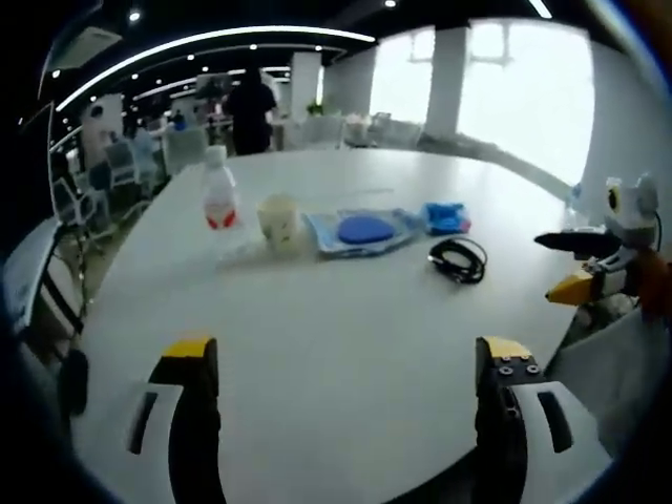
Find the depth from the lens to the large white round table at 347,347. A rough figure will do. 9 inches.
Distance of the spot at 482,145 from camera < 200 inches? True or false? True.
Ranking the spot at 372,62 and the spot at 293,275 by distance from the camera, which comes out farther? The spot at 372,62.
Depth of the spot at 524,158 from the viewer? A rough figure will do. 63 inches.
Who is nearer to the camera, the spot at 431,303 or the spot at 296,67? The spot at 431,303.
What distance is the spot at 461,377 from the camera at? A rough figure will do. 7 inches.
